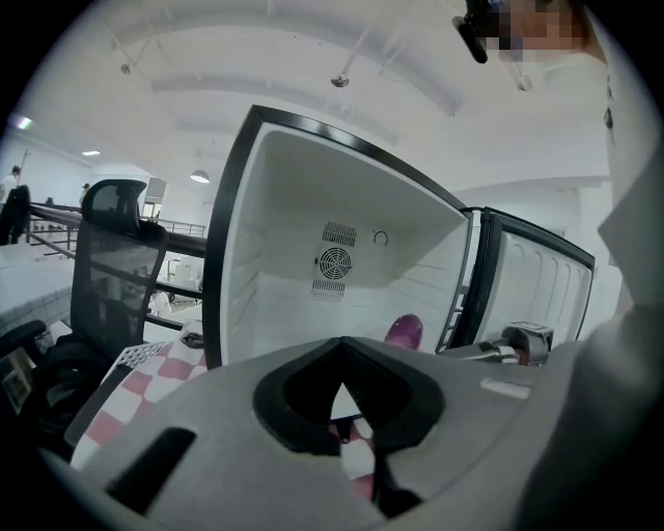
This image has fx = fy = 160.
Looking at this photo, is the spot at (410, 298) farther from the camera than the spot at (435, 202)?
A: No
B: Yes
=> B
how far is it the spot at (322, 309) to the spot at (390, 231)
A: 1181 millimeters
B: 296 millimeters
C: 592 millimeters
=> B
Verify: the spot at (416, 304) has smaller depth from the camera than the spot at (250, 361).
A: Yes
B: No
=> B
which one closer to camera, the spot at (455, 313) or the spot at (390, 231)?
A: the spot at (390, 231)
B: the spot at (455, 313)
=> B
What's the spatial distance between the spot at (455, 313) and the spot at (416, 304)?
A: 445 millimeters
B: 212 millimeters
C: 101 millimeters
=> C
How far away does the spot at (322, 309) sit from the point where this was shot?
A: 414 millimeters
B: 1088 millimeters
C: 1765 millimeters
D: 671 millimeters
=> A
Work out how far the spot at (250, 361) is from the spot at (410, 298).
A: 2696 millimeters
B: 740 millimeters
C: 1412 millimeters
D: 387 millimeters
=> D
